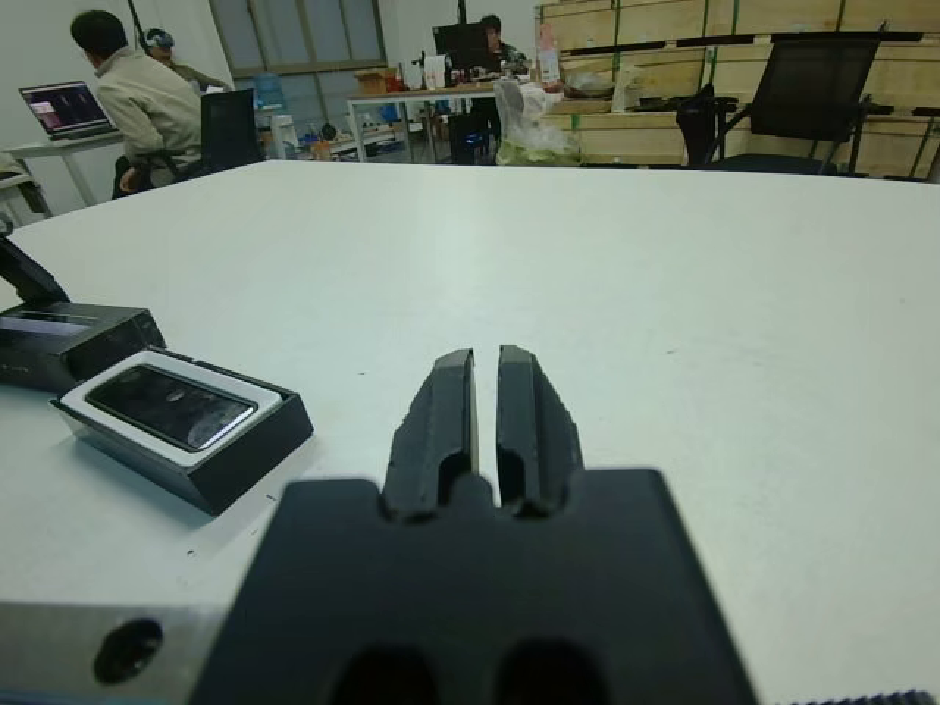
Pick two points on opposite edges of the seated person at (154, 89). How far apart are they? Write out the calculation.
True size ≈ 36.8 cm
Endpoints: (102, 104), (187, 81)
Apparent size = √((187 − 102)² + (104 − 81)²) = 88 px
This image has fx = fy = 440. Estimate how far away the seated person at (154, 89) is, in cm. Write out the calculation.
Distance = focal length × true size / apparent size = 440 × 36.8 / 88 = 184.0 cm
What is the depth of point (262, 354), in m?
0.25
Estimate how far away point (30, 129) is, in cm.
245.1
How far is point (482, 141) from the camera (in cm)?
404.7
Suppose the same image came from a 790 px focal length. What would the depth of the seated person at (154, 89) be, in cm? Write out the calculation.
Distance = focal length × true size / apparent size = 790 × 36.8 / 88 = 330.4 cm
